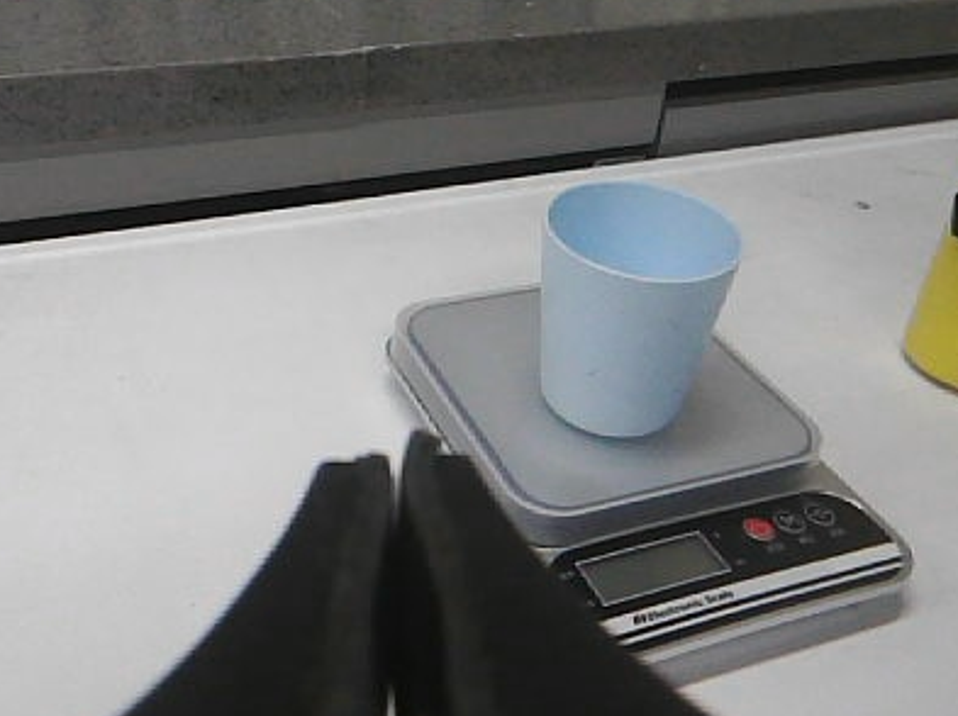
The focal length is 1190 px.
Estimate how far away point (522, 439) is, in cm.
47.3
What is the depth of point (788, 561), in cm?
44.6
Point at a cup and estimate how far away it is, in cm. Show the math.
Pixel: (642, 254)
Edge pixels: (594, 431), (655, 185)
Size in pixels = √((655 − 594)² + (431 − 185)²) = 253 px
True size ≈ 10.2 cm
Depth = focal length × true size ÷ size in pixels = 1190 × 10.2 ÷ 253 = 48.0 cm
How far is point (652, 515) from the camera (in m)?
0.455
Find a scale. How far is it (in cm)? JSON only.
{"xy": [717, 546], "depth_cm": 44.9}
